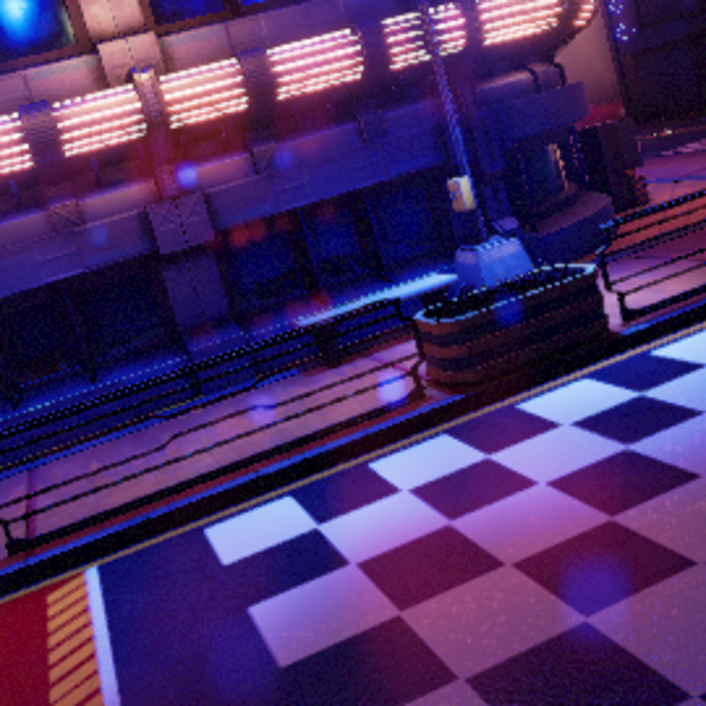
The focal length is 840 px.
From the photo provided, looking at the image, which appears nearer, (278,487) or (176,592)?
(176,592)

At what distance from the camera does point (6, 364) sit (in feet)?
39.9

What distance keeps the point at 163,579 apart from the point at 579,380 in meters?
5.09

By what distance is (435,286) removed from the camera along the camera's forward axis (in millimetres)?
12610

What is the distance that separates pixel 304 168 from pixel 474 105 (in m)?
3.07

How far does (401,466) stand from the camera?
875 cm

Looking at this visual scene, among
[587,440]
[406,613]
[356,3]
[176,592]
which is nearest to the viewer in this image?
[406,613]

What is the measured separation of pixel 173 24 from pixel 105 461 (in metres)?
6.70

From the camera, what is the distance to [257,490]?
8962 millimetres

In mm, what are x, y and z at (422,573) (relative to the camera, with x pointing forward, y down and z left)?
(6663, 1642, -488)

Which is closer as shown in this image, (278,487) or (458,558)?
(458,558)

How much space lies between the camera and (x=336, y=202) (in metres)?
13.7

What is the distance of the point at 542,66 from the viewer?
1477cm

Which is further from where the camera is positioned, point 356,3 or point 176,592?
point 356,3

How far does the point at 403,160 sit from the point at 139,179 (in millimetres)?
4283

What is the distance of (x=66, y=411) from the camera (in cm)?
849

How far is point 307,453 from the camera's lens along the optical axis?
30.3 feet

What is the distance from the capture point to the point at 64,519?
9193 millimetres

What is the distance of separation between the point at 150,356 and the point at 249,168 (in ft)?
10.8

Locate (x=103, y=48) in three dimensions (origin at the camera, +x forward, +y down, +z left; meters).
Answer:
(11.43, -4.43, 3.64)

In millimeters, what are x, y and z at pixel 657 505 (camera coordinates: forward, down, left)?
(6786, 1118, -2275)

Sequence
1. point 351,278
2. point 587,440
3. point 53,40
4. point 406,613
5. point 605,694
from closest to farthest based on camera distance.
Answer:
point 605,694, point 406,613, point 587,440, point 53,40, point 351,278

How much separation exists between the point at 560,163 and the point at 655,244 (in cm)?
293
